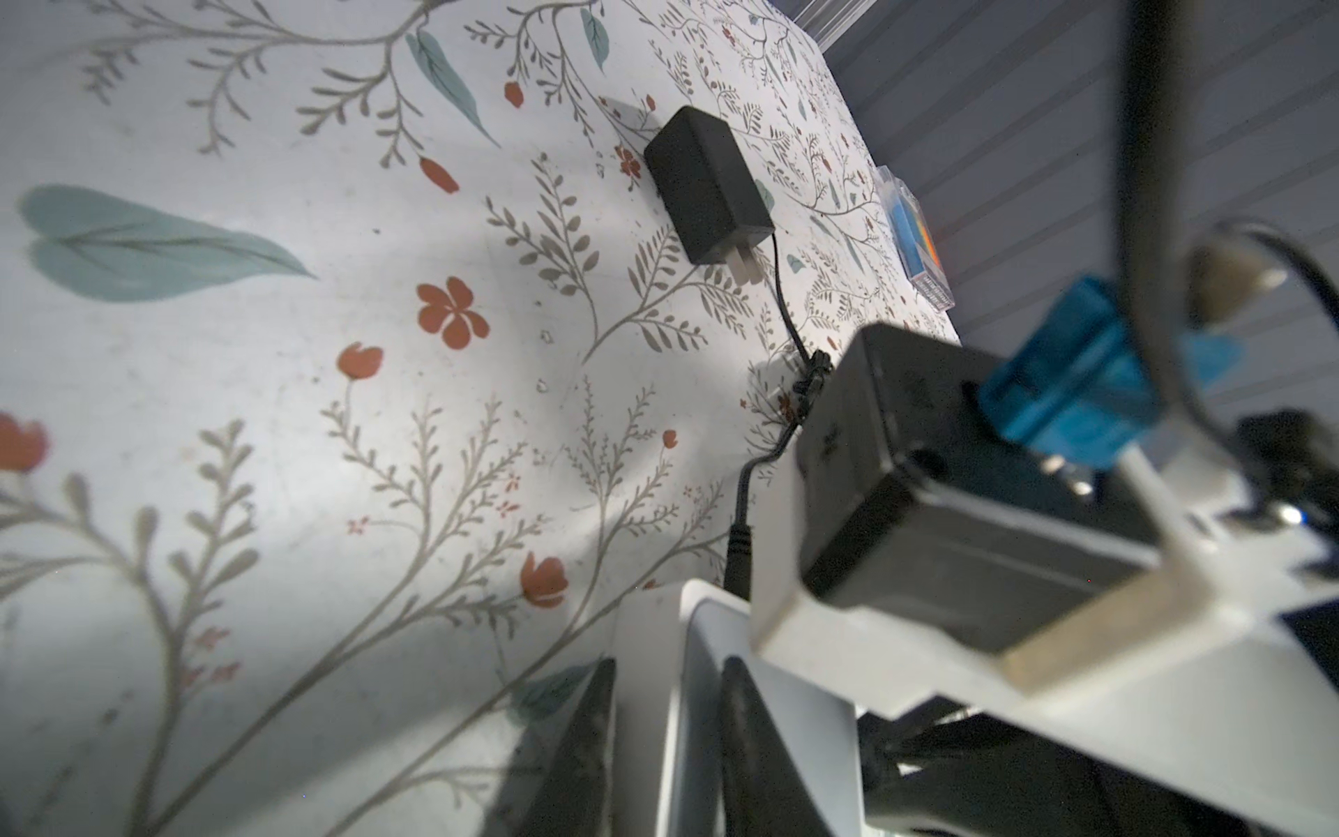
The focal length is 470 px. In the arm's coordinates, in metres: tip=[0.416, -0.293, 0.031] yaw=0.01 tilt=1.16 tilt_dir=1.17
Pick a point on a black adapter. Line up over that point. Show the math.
Black adapter: pixel (694, 161)
Where the gripper would land: (666, 690)
Offset right in the picture ≈ 0.011 m
Offset up in the picture ≈ 0.167 m
Picture right, in the arm's axes = (cos(yaw), sin(yaw)) = (cos(0.01), sin(0.01)) = (1.000, 0.010)
Picture up, in the arm's axes = (-sin(yaw), cos(yaw)) = (-0.010, 1.000)
Move = offset right × picture right + offset up × picture up = 0.011 × (1.000, 0.010) + 0.167 × (-0.010, 1.000) = (0.009, 0.167) m
Target = tip + move = (0.416, -0.293) + (0.009, 0.167) = (0.425, -0.126) m
Length of the move = √(0.009² + 0.167²) = 0.167 m
Lined up before the move (within 0.02 m)? 0.167 ≥ 0.02, so no
